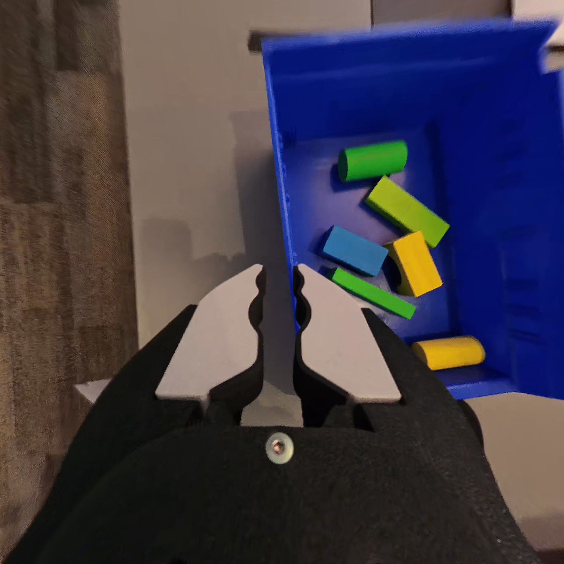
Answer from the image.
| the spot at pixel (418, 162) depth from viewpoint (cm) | 27 |
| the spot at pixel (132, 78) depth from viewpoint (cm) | 25 |
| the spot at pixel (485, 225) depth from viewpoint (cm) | 23 |
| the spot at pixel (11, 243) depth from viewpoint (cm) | 94 |
